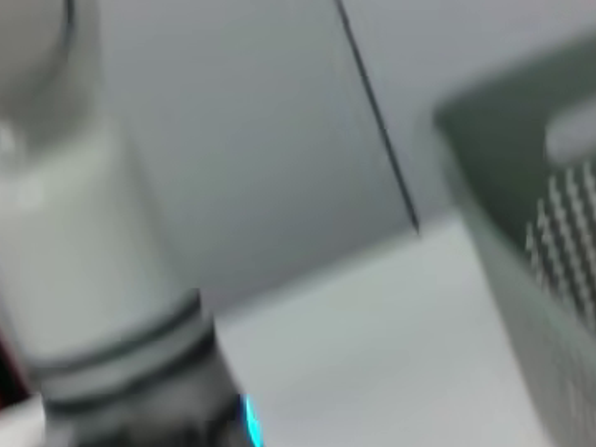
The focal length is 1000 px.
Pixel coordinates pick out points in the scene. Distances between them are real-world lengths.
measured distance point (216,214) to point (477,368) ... 36.5 centimeters
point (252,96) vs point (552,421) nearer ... point (552,421)
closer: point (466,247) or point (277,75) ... point (466,247)
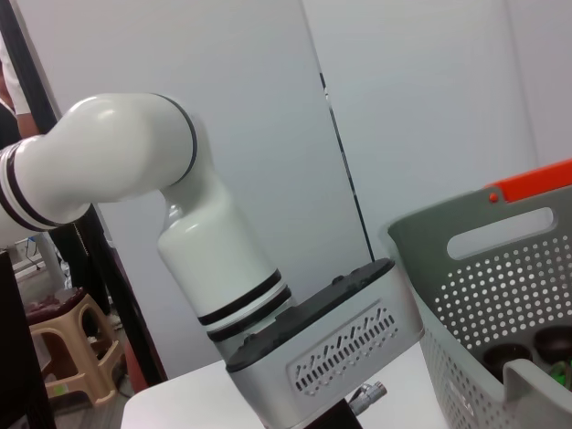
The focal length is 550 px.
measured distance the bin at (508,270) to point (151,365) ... 102.2 centimeters
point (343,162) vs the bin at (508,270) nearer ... the bin at (508,270)
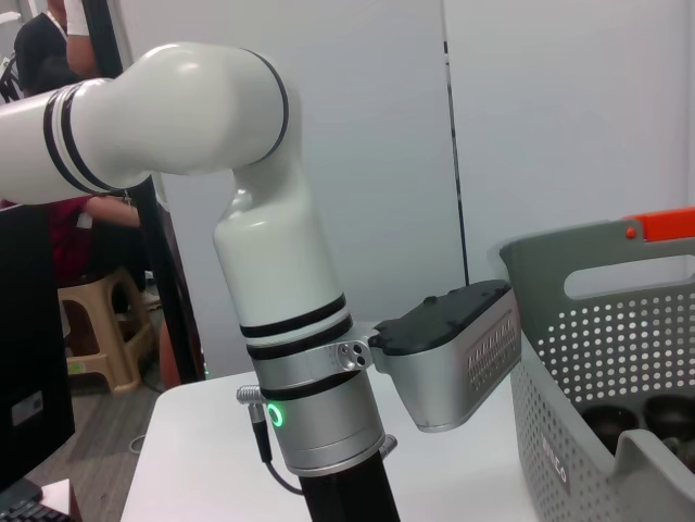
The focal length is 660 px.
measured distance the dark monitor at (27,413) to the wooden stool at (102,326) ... 174.5 centimeters
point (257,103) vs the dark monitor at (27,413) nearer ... point (257,103)
